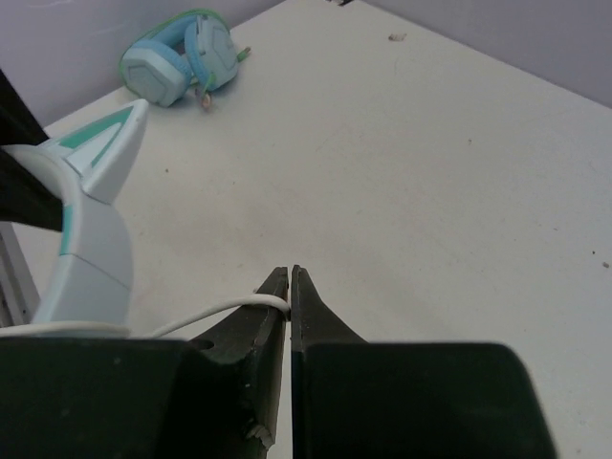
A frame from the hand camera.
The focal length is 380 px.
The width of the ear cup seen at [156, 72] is 94 mm.
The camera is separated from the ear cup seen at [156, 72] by 521 mm.
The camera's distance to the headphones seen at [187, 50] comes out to 545 mm.
